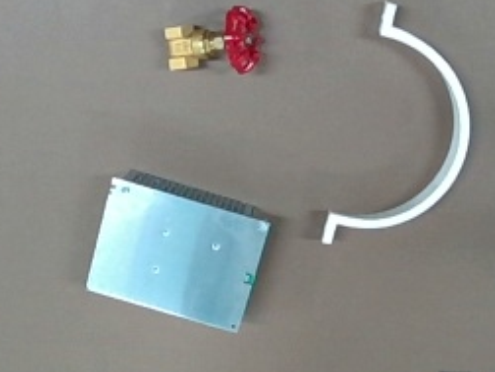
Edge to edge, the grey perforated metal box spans 5.1 inches.
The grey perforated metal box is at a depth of 23.9 inches.
